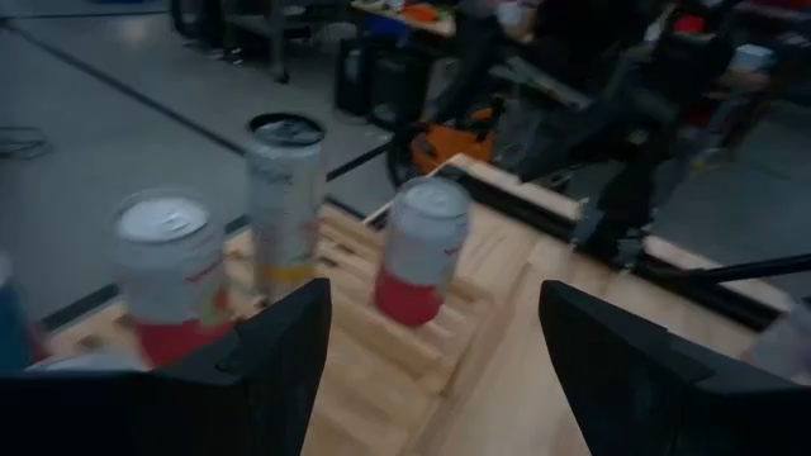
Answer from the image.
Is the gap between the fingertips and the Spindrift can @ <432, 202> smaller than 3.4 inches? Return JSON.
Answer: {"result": false}
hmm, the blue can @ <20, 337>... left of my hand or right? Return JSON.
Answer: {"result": "left"}
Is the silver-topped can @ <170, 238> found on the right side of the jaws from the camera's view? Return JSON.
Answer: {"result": false}
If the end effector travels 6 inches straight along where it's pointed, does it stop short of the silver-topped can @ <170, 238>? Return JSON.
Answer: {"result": false}
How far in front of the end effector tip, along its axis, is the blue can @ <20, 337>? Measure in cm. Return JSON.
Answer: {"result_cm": 6}
